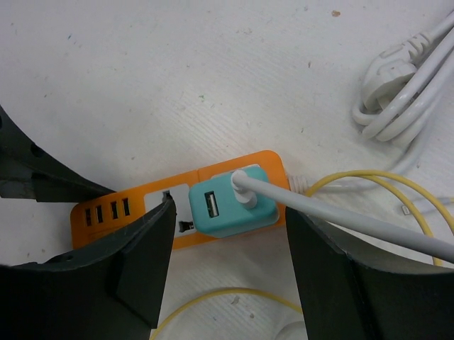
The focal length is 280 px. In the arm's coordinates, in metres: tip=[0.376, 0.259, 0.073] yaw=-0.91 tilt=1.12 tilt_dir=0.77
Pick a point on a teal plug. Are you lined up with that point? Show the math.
Teal plug: at (231, 205)
Going straight down, the gripper lands at: (230, 207)
Error right in the picture ≈ 0.005 m
Error up in the picture ≈ 0.000 m
Picture right, in the arm's axes = (cos(yaw), sin(yaw)) = (cos(-0.91), sin(-0.91)) = (0.614, -0.790)
Picture up, in the arm's axes = (-sin(yaw), cos(yaw)) = (0.790, 0.614)
Move = error right × picture right + error up × picture up = 0.005 × (0.614, -0.790) + 0.000 × (0.790, 0.614) = (0.003, -0.004) m
Goal = tip + move = (0.376, 0.259) + (0.003, -0.004) = (0.379, 0.255) m
Distance to move = √(0.003² + (-0.004)²) = 0.005 m
Lined up (within 0.02 m)? 0.005 < 0.02, so yes
